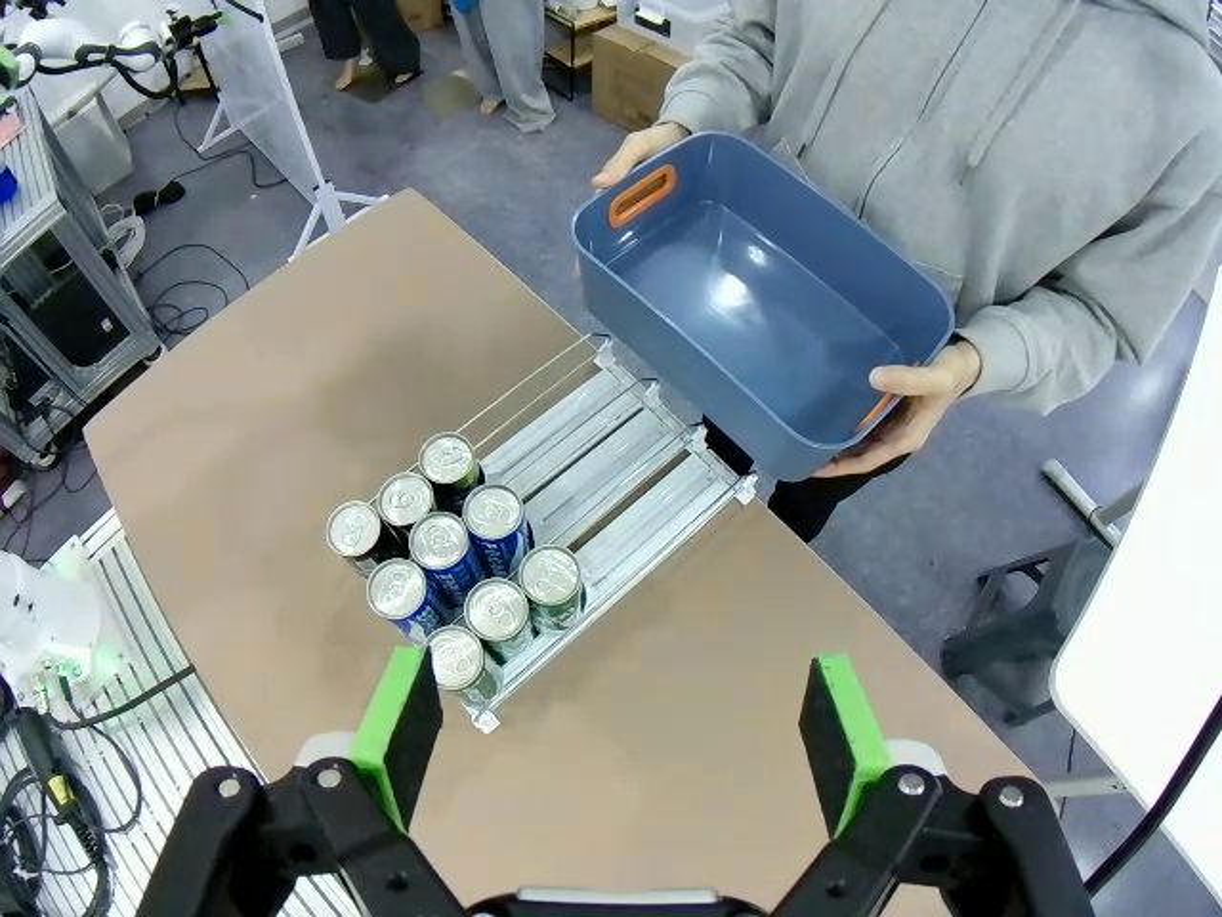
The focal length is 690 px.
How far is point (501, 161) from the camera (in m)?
2.157
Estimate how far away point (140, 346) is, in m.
1.661
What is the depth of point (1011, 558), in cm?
167.3
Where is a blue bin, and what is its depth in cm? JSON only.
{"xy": [766, 304], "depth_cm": 59.6}
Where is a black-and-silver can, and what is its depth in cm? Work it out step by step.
Location: (499, 612)
Edges: (478, 636), (524, 596)
Size in the image = √((524 - 478)² + (636 - 596)²) = 61 px
True size ≈ 5.0 cm
Depth = focal length · true size / size in the image = 690 · 5.0 / 61 = 56.6 cm
